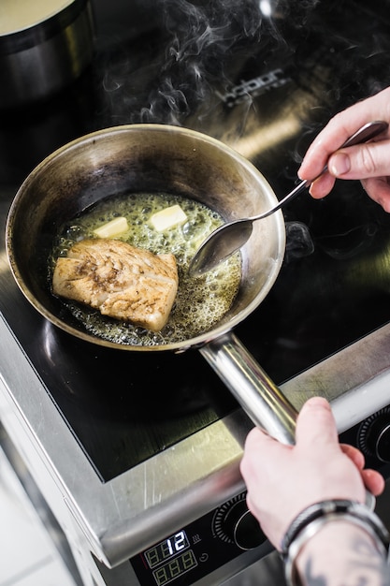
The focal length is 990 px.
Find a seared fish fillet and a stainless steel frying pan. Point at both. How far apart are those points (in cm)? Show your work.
Seared fish fillet: pixel (119, 281), depth ≈ 81.8 cm
Stainless steel frying pan: pixel (168, 175), depth ≈ 89.2 cm
Offset across the image ≈ 10.4 cm
Depth offset = 89.2 - 81.8 = 7.4 cm
Total distance = √(offset across the image² + depth offset²) = √(10.4² + 7.4²) = 12.8 cm
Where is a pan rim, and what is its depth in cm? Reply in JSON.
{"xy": [157, 347], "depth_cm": 73.0}
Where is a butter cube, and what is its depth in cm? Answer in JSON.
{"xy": [167, 218], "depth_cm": 87.2}
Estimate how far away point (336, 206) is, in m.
0.905
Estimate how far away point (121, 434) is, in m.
0.754
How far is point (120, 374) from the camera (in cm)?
78.5
